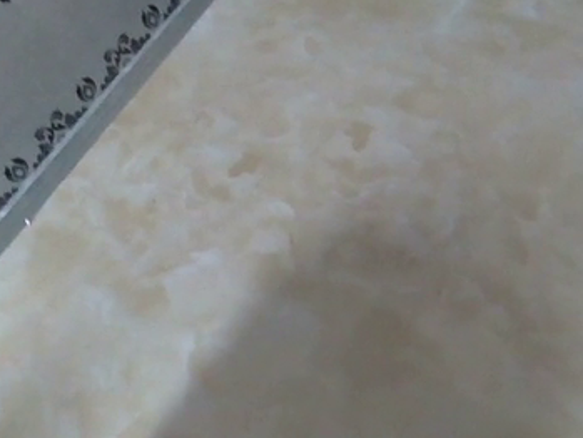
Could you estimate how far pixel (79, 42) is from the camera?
That's 13.7in.

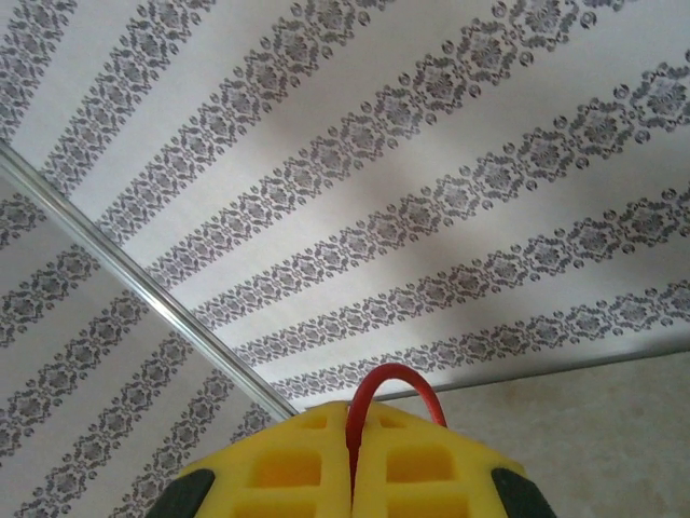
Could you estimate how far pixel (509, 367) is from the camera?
That's 28.3in.

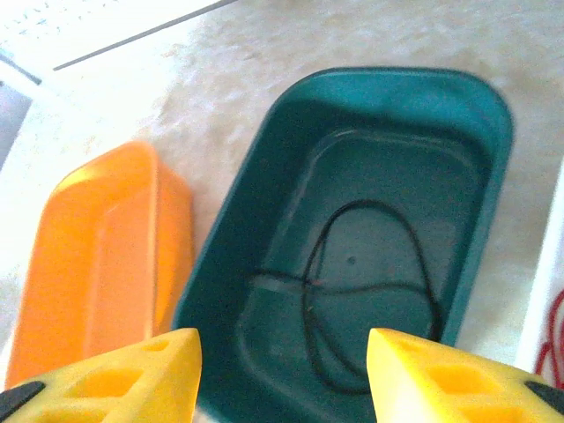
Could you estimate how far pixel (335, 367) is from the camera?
That's 9.3in.

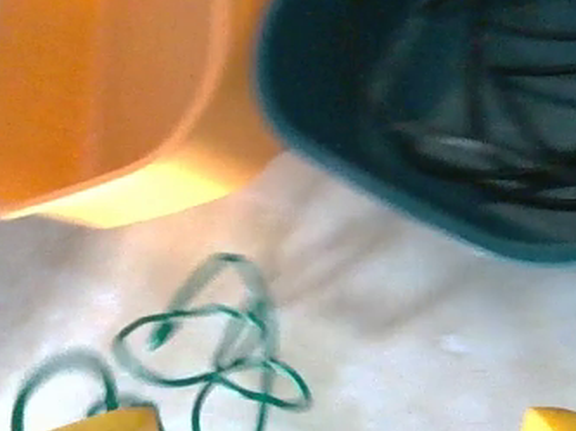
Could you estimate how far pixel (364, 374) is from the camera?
That's 10.1in.

